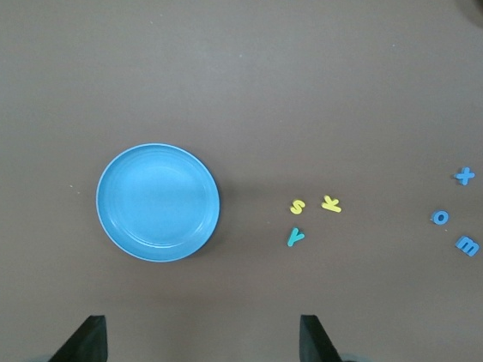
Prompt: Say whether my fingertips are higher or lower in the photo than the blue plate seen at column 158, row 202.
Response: In the photo, the fingertips appear lower than the blue plate seen at column 158, row 202.

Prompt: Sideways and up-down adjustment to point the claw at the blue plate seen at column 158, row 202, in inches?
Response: The in-plane displacement between the gripper axis and the blue plate seen at column 158, row 202 amounts to 4.0in to the left and 0.8in up.

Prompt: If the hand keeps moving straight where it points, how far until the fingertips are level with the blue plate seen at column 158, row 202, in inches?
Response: In the gripper's forward direction, the gap from the tips to the blue plate seen at column 158, row 202 measures 15.5in.

